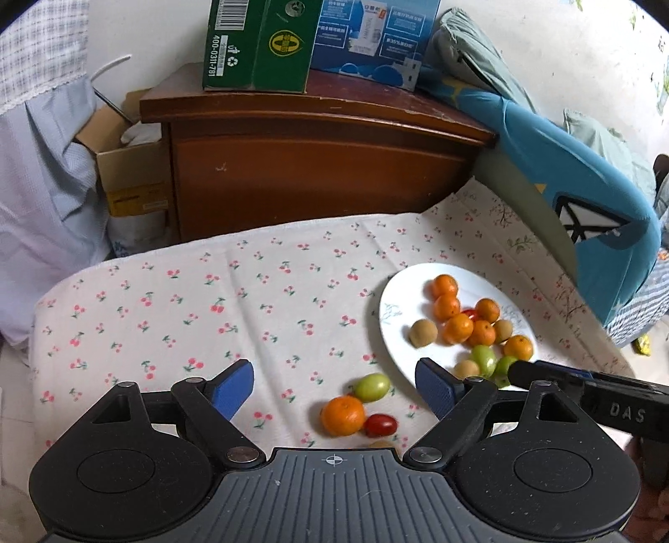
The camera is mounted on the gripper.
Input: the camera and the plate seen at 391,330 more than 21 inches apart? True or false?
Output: false
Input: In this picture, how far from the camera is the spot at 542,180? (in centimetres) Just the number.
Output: 34.3
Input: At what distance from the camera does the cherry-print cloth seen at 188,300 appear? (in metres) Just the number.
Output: 0.286
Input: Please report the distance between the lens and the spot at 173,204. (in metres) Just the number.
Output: 0.365
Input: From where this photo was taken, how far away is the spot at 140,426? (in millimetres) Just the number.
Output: 62
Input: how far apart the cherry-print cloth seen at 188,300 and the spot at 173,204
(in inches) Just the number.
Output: 6.4
